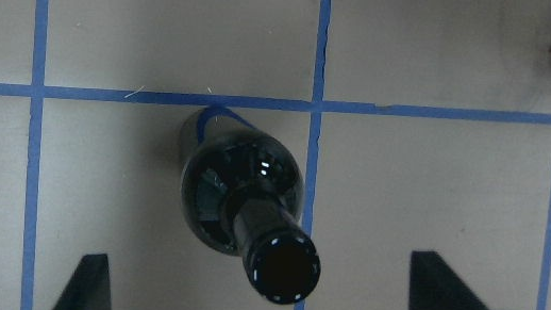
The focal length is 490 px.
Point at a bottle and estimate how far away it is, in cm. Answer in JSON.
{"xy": [241, 181], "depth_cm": 25.3}
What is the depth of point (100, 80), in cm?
41.7
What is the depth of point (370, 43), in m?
0.441
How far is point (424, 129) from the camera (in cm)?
45.3
